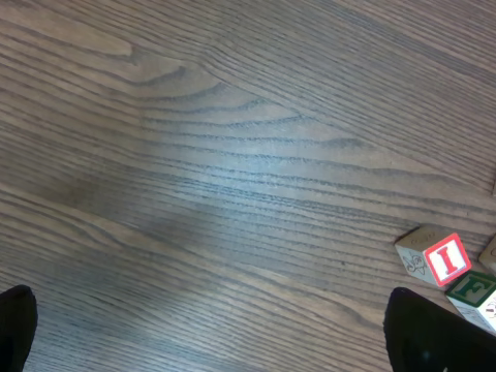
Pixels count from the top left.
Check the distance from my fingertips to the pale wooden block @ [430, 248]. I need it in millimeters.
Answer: 213 mm
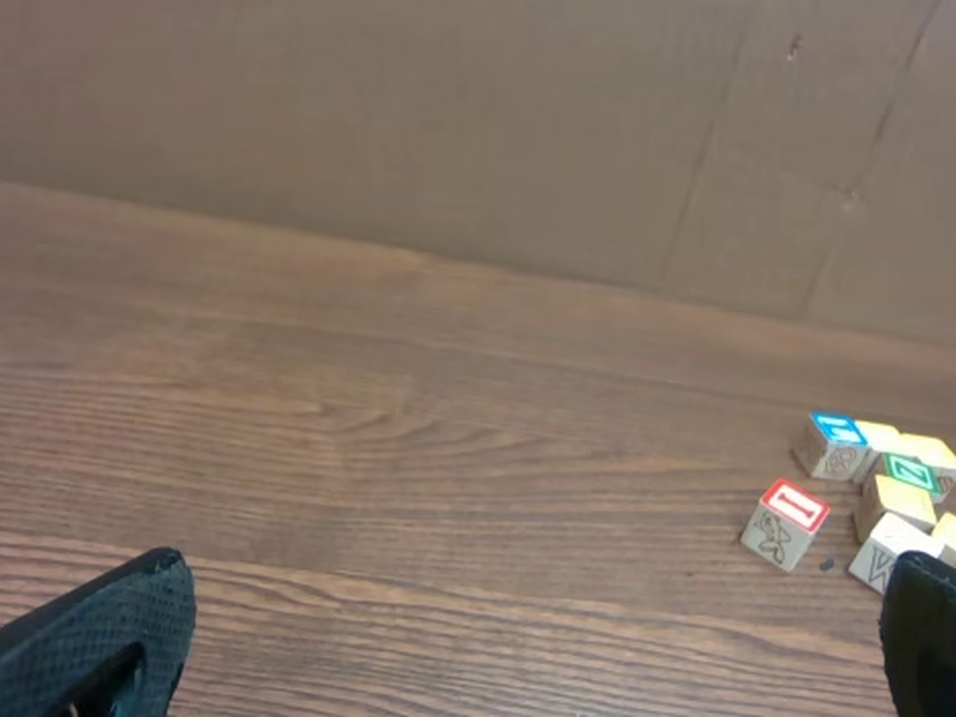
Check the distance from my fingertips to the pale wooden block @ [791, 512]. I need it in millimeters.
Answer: 285 mm
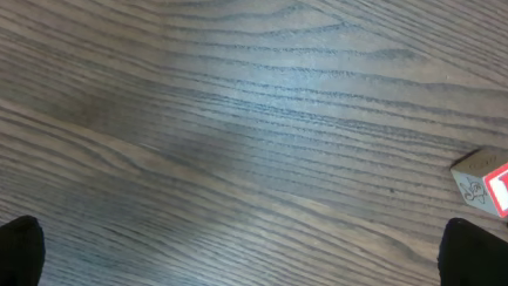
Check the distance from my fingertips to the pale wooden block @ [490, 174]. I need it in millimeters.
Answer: 213 mm
